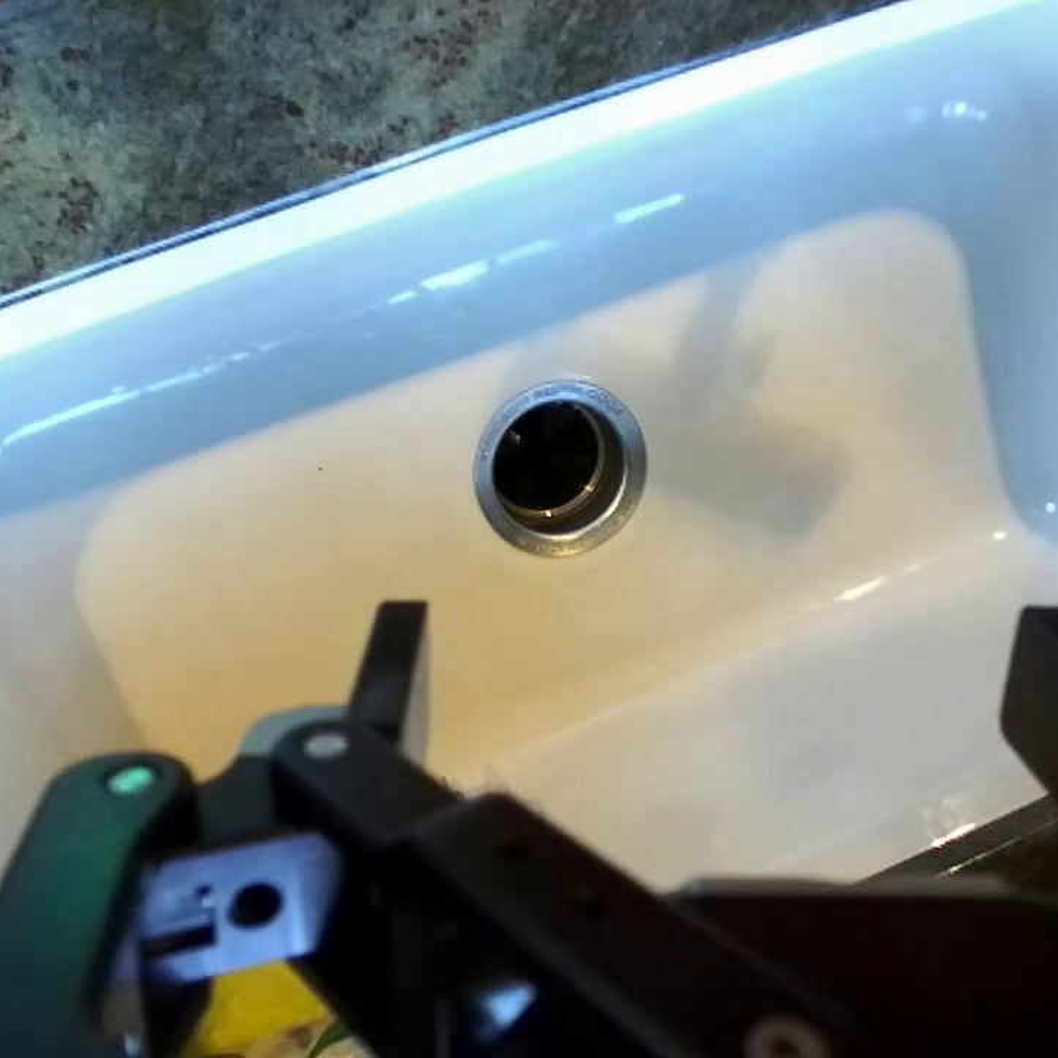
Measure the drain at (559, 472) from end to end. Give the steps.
Physical size ≈ 11.3 cm
Edge pixels: (559, 381), (559, 554)
Size in the image = 554 - 381 = 173 px
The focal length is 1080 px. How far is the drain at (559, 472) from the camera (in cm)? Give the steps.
Distance = focal length × physical size / size in the image = 1080 × 11.3 / 173 = 70.5 cm
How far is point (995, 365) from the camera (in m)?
0.721
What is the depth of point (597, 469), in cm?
69.9
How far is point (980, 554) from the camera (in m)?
0.761
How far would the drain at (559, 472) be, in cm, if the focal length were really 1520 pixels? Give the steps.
Distance = focal length × physical size / size in the image = 1520 × 11.3 / 173 = 99.3 cm
